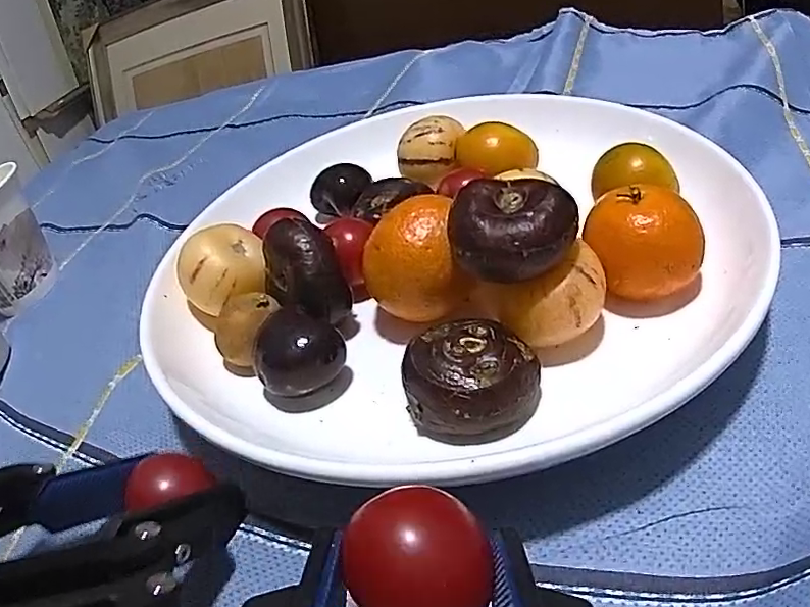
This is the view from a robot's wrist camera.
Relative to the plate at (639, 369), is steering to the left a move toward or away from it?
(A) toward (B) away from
(B) away from
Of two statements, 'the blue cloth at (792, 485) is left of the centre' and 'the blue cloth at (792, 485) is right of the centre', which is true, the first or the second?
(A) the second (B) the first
(A) the second
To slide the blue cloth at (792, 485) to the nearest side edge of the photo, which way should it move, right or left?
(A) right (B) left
(A) right
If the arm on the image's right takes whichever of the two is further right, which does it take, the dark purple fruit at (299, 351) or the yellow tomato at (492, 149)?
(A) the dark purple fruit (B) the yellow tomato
(B) the yellow tomato
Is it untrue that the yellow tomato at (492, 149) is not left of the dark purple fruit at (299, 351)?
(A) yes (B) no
(B) no
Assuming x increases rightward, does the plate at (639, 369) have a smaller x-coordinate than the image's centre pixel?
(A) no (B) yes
(A) no
